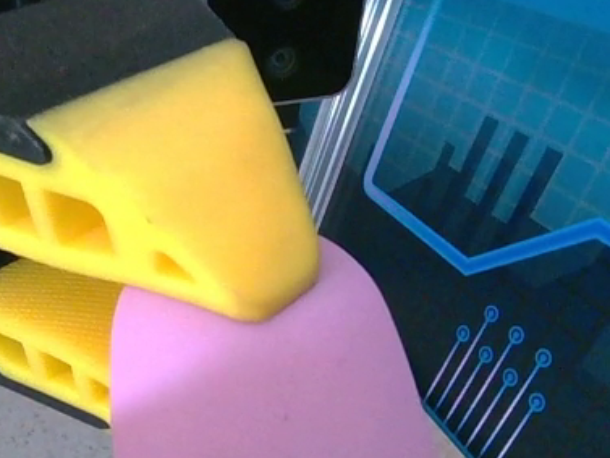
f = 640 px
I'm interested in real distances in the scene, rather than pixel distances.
How far are the point at 46,115 and the point at 393,259 from each other? Use a full sentence.
The segment joining the point at 46,115 and the point at 393,259 has a length of 740 mm.
Can you tell how far the point at 497,78 is from the camera? Use a full sentence.
The distance between the lens and the point at 497,78 is 691 mm.
How far is the point at 374,169 from where the picture was taken? Use a full sentence.
The range from the camera to the point at 374,169 is 848 mm.
What's the range from the camera to the point at 301,373? Use a full sentence.
The depth of the point at 301,373 is 79 mm.
Quick one: depth of the point at 46,115? Use a full sentence.
The point at 46,115 is at a depth of 75 mm.
